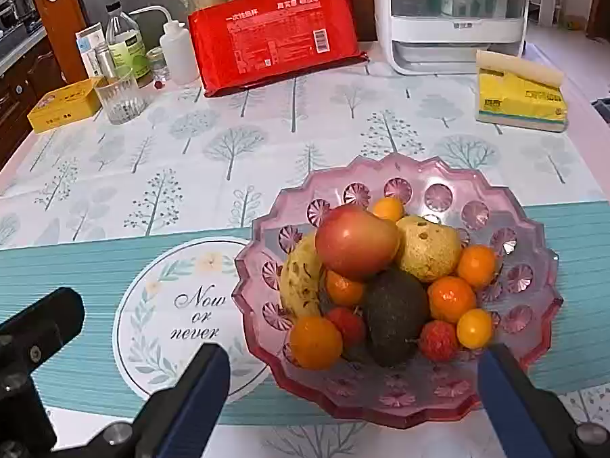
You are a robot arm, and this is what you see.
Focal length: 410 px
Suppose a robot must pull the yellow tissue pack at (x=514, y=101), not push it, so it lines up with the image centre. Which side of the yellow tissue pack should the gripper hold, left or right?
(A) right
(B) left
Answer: (B) left
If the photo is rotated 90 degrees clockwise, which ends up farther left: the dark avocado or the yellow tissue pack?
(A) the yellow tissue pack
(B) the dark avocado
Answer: (B) the dark avocado
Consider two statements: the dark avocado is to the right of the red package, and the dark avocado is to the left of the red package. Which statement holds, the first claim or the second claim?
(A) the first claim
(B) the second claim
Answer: (A) the first claim
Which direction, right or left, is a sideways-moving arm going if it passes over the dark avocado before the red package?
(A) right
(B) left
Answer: (B) left
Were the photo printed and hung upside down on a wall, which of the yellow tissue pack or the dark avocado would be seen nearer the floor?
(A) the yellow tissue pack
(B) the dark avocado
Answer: (A) the yellow tissue pack
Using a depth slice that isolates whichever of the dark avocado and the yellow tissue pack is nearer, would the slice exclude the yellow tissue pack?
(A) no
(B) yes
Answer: (B) yes
